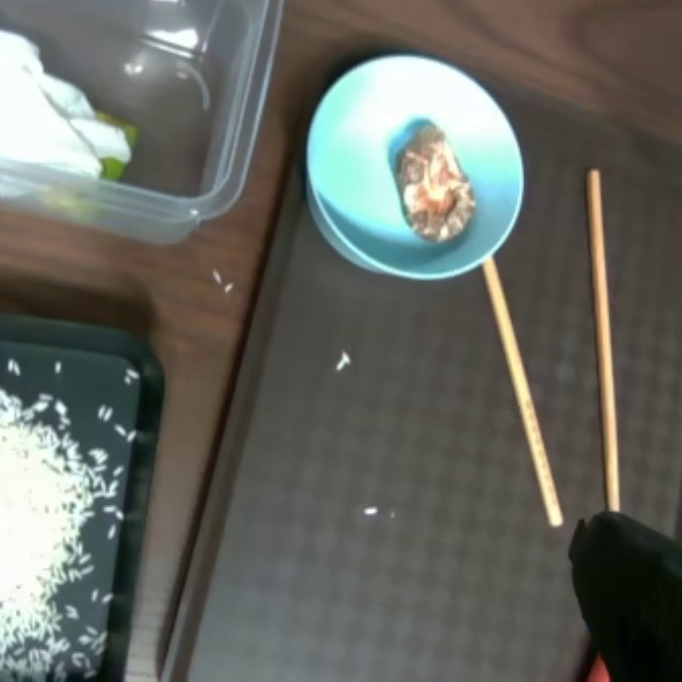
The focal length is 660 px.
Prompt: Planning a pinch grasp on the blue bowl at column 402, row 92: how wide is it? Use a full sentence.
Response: The blue bowl at column 402, row 92 is roughly 12.0cm across.

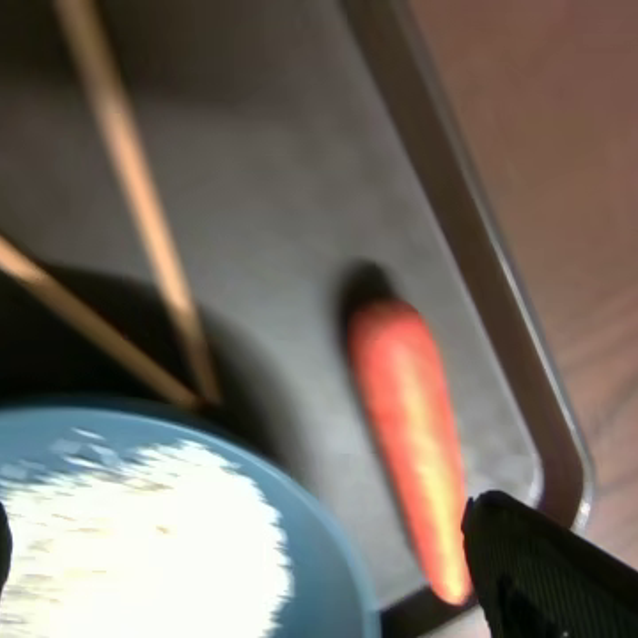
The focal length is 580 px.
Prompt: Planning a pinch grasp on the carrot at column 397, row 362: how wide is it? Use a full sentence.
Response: The carrot at column 397, row 362 is roughly 2.7cm across.

